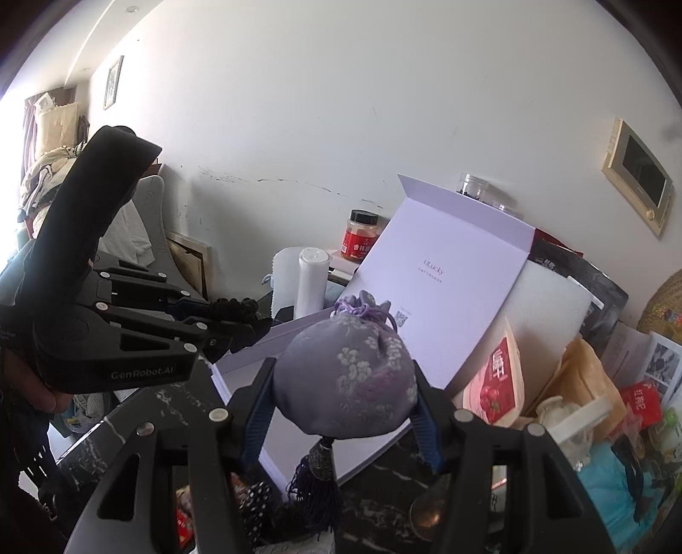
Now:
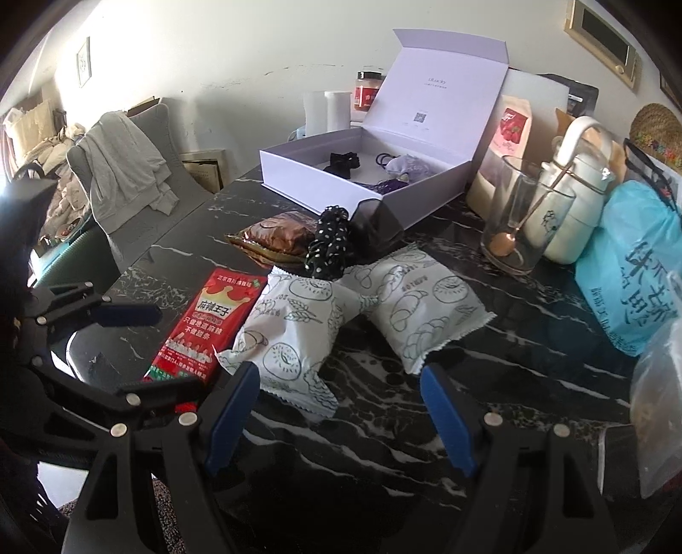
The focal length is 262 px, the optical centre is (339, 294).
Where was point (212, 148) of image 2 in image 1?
[199, 239]
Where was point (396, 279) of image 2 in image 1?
out of view
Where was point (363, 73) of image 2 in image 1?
[357, 214]
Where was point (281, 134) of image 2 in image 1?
[265, 254]
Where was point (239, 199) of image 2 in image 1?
[187, 393]
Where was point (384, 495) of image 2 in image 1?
out of view
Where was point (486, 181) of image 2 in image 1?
hidden
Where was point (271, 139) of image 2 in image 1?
[256, 255]
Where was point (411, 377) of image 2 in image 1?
out of view
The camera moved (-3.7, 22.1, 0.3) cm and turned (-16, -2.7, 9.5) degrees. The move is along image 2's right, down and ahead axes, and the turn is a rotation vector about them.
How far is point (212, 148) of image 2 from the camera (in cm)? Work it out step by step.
Same point in image 1: (199, 239)
Lens distortion: too large to triangulate
Estimated depth ≈ 84.3 cm
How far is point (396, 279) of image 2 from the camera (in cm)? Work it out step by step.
Same point in image 1: out of view, so can't triangulate
Estimated depth ≈ 18.1 cm
